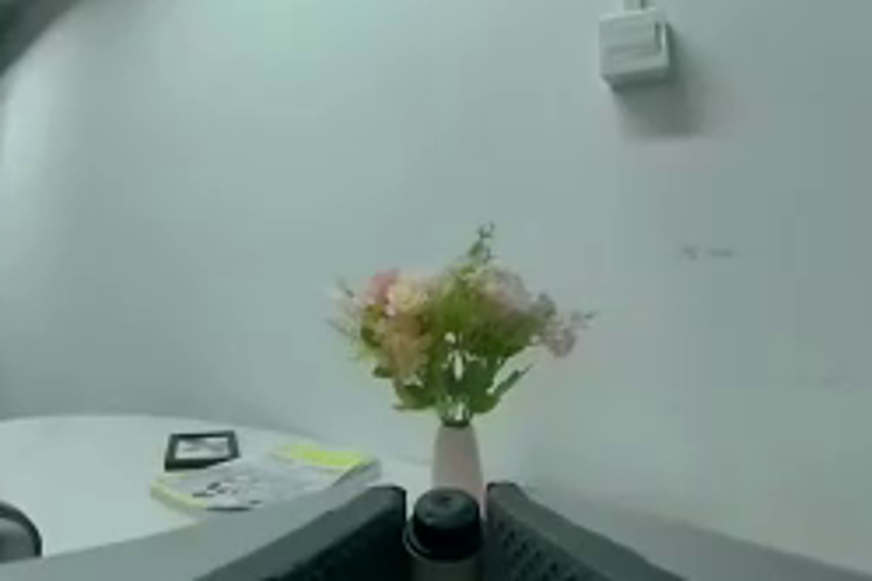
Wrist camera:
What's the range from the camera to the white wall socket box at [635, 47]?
Roughly 25.2 inches.
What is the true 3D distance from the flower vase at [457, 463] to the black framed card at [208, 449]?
Roughly 19.1 inches.
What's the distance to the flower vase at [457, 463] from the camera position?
Roughly 21.9 inches.
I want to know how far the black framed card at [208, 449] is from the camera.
Roughly 31.6 inches.
